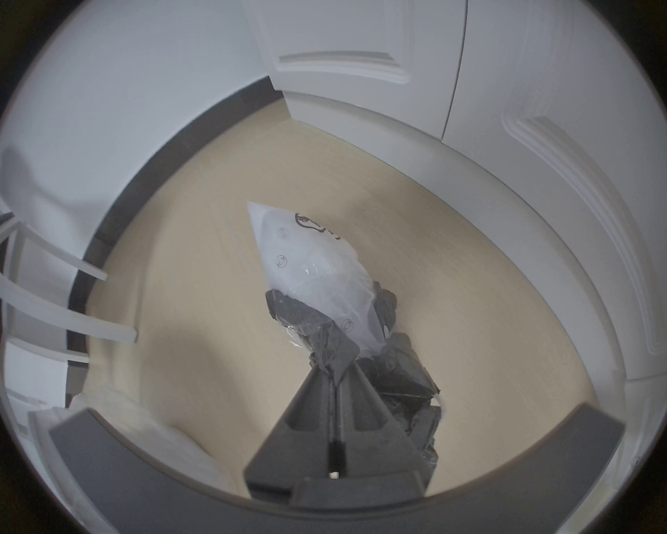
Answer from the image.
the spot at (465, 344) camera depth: 6 in
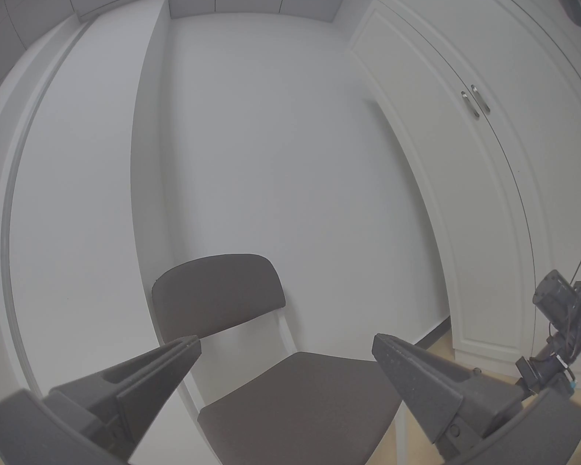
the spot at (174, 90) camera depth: 31 in
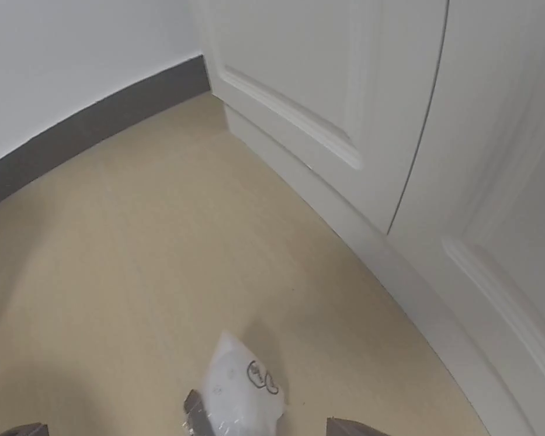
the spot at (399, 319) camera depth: 13 in
